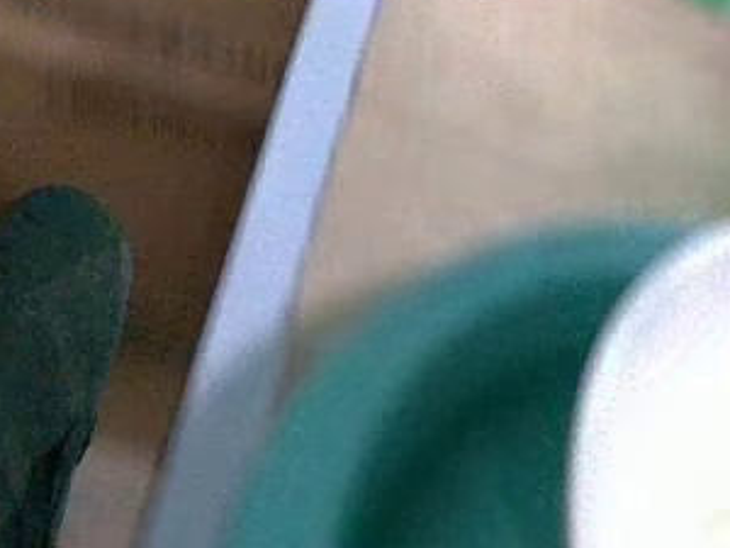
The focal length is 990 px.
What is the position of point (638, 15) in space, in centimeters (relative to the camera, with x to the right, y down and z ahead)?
(9.3, -8.7, 32.2)

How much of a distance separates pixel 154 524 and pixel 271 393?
36 mm

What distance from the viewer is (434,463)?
7.76 inches

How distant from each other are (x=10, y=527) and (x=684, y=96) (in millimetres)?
276

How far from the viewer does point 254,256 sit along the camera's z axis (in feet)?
0.765

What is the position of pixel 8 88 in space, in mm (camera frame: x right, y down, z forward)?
(-181, -94, 495)

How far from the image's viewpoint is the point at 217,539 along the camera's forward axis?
0.195m

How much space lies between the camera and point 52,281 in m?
0.083

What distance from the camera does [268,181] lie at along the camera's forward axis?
0.247 metres

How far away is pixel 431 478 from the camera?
7.73 inches

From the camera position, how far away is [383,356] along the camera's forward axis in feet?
0.628

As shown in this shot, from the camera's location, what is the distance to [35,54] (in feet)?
1.548

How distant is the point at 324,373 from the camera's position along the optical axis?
0.184 metres

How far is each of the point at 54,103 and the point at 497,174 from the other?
0.308 m

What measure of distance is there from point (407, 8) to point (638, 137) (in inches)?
3.15

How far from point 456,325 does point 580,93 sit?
123mm

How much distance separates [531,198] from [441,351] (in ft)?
0.269

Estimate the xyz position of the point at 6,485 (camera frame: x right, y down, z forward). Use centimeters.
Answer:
(-2.6, 1.5, 7.5)
